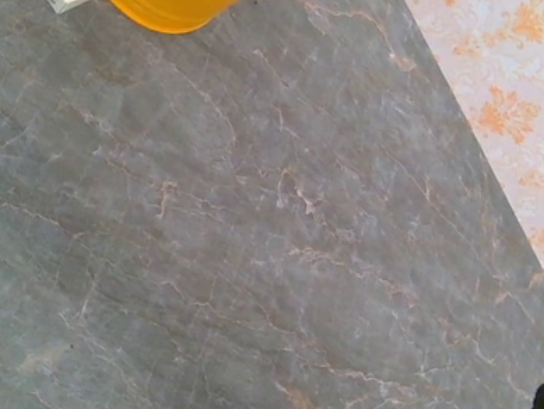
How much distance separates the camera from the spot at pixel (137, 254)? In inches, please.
The depth is 11.5 inches.
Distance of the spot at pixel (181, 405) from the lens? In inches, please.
The camera is 11.7 inches from the spot at pixel (181, 405).
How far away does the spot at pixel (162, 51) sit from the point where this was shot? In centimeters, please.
Roughly 31.6 centimeters.
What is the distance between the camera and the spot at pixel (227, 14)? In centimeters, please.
35.0 centimeters from the camera.
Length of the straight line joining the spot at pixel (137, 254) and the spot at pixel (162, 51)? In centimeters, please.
I get 11.8 centimeters.
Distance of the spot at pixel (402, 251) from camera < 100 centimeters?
yes
